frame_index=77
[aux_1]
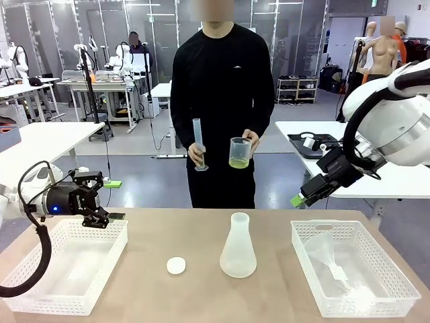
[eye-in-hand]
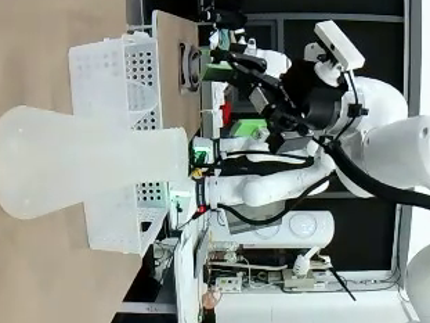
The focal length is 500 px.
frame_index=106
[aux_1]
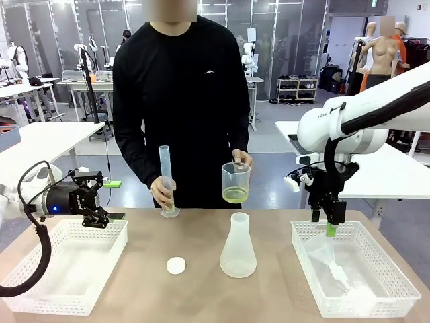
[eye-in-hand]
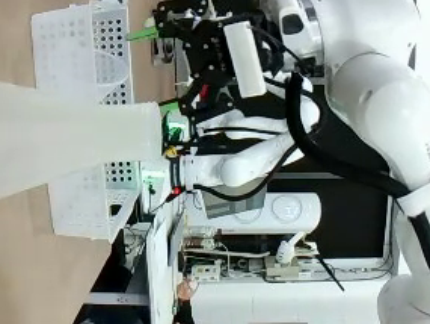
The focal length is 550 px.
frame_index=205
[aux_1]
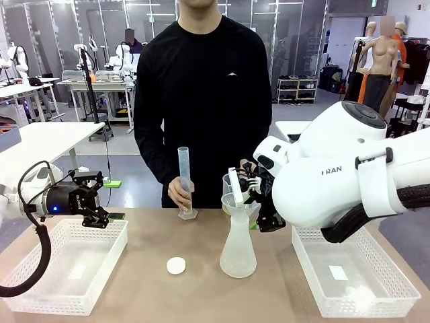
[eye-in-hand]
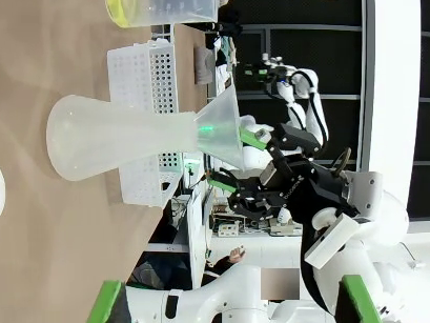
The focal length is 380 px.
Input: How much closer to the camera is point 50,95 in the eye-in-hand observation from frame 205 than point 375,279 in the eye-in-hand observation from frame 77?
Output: 436.4 centimetres.
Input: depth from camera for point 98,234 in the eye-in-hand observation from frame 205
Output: ~54.3 centimetres.
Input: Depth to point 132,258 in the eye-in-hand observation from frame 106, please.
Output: ~237.9 centimetres.
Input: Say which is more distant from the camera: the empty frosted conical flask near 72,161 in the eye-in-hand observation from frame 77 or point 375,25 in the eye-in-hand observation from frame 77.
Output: Point 375,25 in the eye-in-hand observation from frame 77.
